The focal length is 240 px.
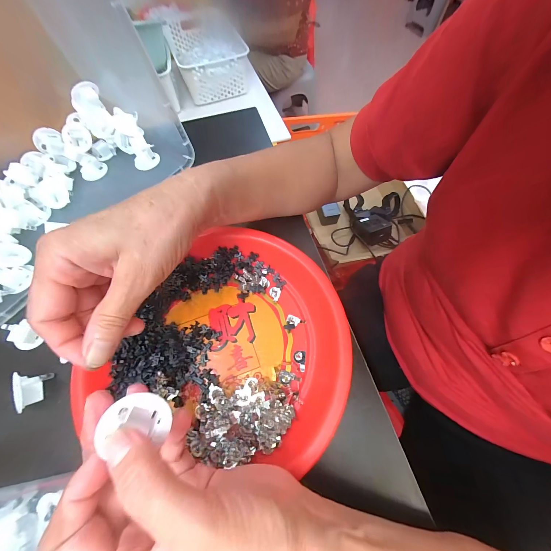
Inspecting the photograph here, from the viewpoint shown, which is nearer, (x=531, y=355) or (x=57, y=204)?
(x=531, y=355)

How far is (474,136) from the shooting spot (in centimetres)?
17.0

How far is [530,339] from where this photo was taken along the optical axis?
0.631 feet

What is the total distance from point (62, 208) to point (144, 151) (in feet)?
0.398

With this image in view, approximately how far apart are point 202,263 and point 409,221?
673 mm

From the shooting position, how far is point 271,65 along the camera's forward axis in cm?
105.2

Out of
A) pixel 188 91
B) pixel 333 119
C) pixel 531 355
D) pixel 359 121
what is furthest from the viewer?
pixel 333 119

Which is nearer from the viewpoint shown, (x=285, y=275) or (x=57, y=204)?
(x=285, y=275)

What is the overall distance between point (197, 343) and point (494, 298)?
0.267m

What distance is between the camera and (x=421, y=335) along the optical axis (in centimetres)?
31.6

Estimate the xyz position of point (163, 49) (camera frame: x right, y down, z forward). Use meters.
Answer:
(-0.313, -0.630, 0.673)

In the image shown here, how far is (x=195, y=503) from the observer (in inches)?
4.15

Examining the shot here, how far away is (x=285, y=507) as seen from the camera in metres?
0.127

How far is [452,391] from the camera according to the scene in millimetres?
300

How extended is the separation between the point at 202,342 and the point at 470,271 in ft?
0.843

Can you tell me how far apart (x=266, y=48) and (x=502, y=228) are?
1401 millimetres

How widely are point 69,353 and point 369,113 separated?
0.307 meters

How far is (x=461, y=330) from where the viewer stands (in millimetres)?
253

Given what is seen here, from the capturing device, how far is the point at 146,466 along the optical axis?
4.25 inches

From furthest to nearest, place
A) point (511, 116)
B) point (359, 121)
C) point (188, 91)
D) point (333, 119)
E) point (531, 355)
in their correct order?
point (333, 119)
point (188, 91)
point (359, 121)
point (531, 355)
point (511, 116)

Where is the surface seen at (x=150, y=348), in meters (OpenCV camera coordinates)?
(-0.115, 0.066, 0.223)

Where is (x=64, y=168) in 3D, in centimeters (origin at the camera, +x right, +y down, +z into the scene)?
(-27.4, -13.9, 31.5)

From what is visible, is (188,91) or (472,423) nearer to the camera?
(472,423)
